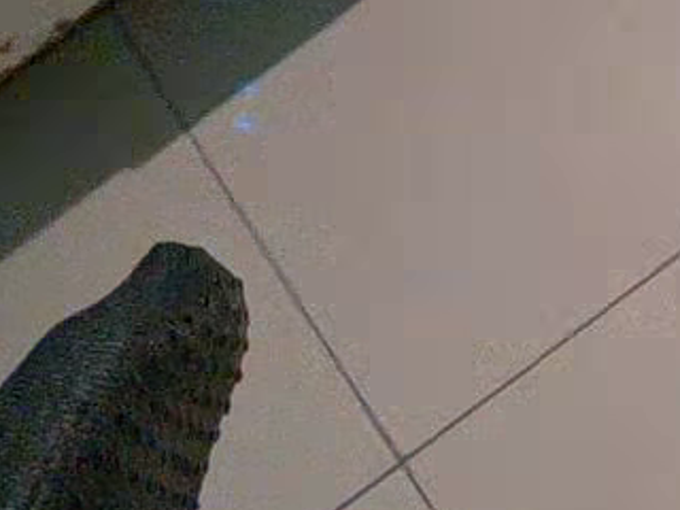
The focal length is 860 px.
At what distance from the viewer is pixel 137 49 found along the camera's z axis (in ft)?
2.759

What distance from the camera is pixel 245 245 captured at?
0.754m

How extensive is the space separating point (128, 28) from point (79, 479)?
834 mm

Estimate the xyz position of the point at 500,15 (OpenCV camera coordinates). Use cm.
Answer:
(13.8, -20.6, 72.0)

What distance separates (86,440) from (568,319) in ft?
1.973

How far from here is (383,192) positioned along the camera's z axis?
717mm

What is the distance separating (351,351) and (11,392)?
2.053 ft

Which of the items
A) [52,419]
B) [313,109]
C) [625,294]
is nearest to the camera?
[52,419]

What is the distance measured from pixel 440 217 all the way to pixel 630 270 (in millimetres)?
158

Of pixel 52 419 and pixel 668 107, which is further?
pixel 668 107

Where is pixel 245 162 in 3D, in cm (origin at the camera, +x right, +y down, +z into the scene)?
(-8.1, -8.2, 77.3)

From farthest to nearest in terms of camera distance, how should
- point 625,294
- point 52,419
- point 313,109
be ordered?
point 313,109
point 625,294
point 52,419

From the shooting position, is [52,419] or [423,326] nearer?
[52,419]

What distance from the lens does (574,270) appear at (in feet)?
2.120

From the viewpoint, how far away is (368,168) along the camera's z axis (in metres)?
0.728

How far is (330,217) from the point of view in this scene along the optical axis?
2.394ft

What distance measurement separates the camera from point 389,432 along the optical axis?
668mm

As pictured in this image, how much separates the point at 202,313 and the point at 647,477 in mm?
567

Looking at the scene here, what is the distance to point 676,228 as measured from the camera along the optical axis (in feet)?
2.055

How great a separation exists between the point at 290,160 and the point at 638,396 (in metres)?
0.354

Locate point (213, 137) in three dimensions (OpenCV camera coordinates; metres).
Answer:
(-0.111, -0.106, 0.790)

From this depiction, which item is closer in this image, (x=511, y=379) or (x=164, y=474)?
(x=164, y=474)

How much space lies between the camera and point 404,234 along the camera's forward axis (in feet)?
2.304
